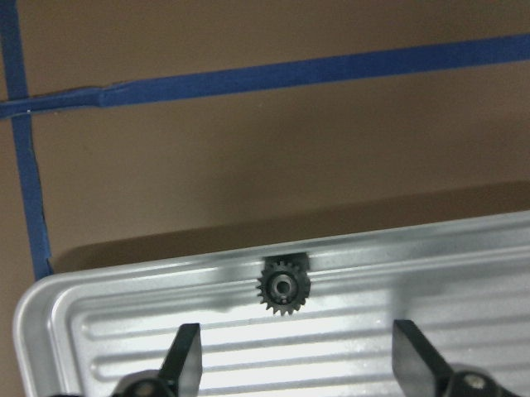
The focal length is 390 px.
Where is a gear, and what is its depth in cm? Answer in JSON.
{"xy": [284, 285], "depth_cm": 15.6}
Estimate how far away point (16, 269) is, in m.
0.18
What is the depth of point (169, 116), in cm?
16.7
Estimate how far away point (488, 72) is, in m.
0.15
